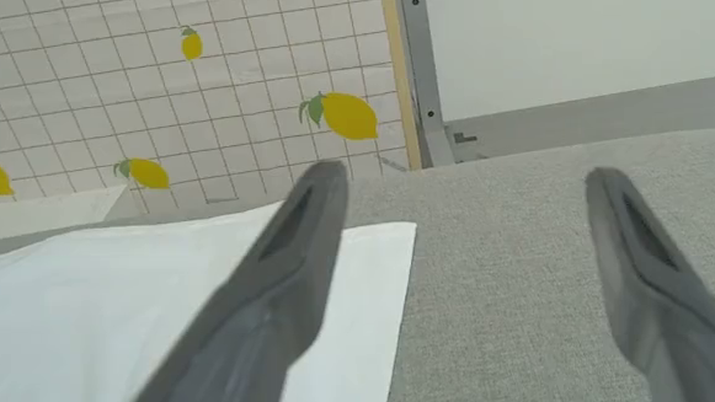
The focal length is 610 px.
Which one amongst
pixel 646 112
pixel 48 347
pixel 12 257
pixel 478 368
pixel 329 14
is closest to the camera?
pixel 478 368

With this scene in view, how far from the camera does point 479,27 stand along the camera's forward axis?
1.051m

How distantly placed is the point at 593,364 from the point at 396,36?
702 mm

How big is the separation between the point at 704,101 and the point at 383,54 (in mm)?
790

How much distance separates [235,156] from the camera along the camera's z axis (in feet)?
3.311

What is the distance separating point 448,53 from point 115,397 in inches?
35.16

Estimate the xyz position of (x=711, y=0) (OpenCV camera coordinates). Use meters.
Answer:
(0.661, -0.371, 1.013)

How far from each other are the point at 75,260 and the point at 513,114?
0.877 meters

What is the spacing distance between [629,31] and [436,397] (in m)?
0.993

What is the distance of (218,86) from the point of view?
37.17 inches

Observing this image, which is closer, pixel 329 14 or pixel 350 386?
pixel 350 386

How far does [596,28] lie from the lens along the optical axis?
3.435 feet

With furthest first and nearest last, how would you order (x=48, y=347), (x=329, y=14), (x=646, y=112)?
(x=646, y=112) > (x=329, y=14) > (x=48, y=347)

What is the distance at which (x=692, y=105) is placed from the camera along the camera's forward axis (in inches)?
48.13

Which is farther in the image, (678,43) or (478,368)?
(678,43)

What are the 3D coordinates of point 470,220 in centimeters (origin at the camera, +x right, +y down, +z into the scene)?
(7.3, 1.3, 38.9)

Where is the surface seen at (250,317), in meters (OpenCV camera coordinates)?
(-0.013, 0.014, 0.077)

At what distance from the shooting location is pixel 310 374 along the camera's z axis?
0.297 m

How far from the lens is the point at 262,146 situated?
100.0cm

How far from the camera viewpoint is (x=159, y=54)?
91.9cm

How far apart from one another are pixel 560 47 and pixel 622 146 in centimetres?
67.9

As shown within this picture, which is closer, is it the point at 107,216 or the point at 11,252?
the point at 11,252

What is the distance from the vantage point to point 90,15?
0.890 metres
